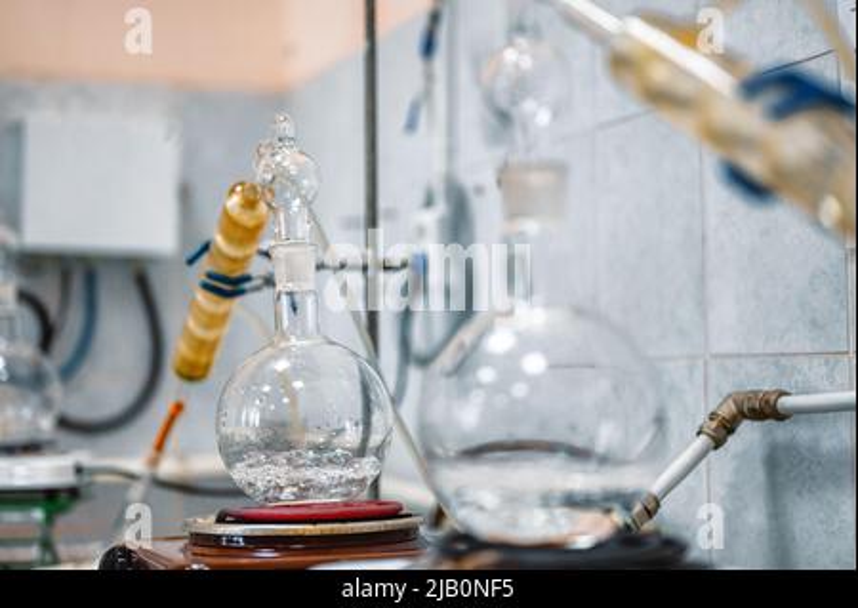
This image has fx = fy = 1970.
<question>Okay, and how long is the red rubber ring?</question>
<answer>About 0.13 meters.</answer>
<question>How long is the glass apparatus near <538, 382>?</question>
<answer>About 0.31 meters.</answer>
<question>how far away is the glass apparatus near <538, 382> from the white electrical box near <100, 185></question>
<answer>About 2.51 meters.</answer>
<question>Need to know how long the metal fitting on tube near <740, 414> is before moving on.</question>
<answer>About 0.08 meters.</answer>
<question>Judging by the image, how wide do you think the glass apparatus near <538, 382> is?</question>
<answer>About 0.14 meters.</answer>
<question>Width across the white electrical box near <100, 185>, please.</question>
<answer>About 0.26 meters.</answer>
<question>What's the camera depth reading for the metal fitting on tube near <740, 414>?</question>
<answer>About 1.55 meters.</answer>
<question>Tell me how long the clear glass flask near <302, 372> is, end to end.</question>
<answer>About 0.28 meters.</answer>
